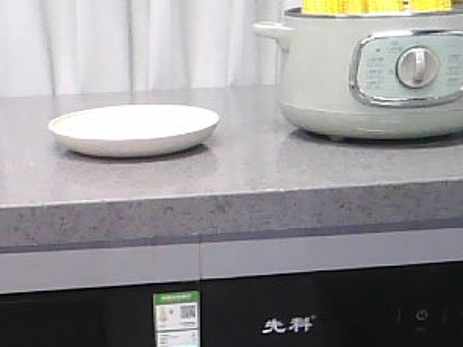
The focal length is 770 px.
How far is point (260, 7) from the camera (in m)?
1.246
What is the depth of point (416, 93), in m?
0.779
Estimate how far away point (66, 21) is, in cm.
124.1
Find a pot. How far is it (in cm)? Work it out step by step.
Location: (402, 75)
Edge pixels: (391, 13), (397, 138)
Size in the image = sqrt((397 - 391)^2 + (138 - 13)^2) = 125 px
True size: about 12.4 cm
Depth = focal length * true size / size in the image = 770 * 12.4 / 125 = 76.4 cm
